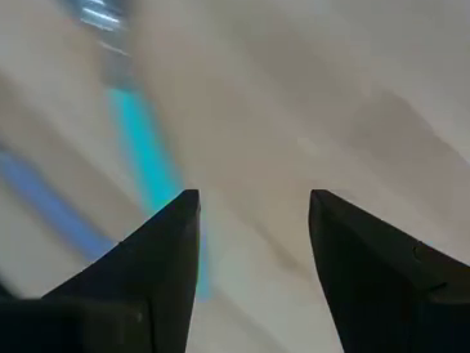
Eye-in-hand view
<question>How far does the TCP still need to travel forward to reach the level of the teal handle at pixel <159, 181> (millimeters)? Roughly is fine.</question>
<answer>approximately 95 millimetres</answer>
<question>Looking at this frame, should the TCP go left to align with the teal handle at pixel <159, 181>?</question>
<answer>yes</answer>
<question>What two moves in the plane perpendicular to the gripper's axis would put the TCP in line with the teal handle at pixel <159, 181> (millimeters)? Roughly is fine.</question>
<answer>left by 43 millimetres; down by 38 millimetres</answer>
